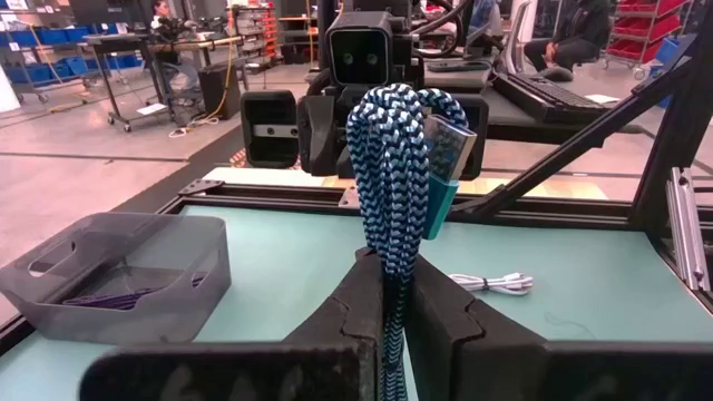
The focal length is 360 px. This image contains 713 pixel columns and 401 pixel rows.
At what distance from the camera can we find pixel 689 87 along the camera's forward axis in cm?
41.5

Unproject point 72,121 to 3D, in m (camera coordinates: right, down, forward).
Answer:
(-3.540, -1.010, 4.409)

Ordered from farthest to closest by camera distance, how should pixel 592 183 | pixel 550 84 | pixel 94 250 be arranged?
pixel 550 84, pixel 592 183, pixel 94 250

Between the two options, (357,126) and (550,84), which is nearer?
(357,126)

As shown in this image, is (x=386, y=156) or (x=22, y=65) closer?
(x=386, y=156)

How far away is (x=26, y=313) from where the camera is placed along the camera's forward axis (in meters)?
0.369

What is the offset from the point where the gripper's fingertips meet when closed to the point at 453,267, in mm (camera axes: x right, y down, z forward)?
(111, 64, 356)

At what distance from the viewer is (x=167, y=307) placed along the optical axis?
0.348 metres

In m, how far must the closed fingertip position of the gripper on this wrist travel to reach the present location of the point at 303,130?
0.174

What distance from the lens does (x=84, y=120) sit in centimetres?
443.9

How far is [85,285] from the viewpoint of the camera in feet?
1.500

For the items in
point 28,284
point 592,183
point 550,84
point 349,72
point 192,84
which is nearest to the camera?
point 349,72

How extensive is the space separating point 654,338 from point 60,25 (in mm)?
6277

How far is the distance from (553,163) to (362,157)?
1.627 feet

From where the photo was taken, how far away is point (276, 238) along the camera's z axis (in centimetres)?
53.6

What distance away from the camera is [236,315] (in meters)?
0.406

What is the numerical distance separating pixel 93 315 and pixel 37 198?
3.144m

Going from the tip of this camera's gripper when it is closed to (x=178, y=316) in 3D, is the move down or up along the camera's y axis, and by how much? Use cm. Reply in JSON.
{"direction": "down", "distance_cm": 9.4}

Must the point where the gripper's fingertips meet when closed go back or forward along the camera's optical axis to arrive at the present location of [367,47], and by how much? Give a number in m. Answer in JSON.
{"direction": "forward", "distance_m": 0.149}

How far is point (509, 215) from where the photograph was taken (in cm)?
54.5

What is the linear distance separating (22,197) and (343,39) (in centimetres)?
349.2

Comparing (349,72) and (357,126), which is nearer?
(357,126)

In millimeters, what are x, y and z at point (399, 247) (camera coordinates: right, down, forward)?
(10, 11, 91)

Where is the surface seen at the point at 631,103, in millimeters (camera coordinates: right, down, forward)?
(340, -126, 448)

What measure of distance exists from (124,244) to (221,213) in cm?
14.9

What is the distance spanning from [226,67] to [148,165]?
1784mm

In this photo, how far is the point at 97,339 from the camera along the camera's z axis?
373mm
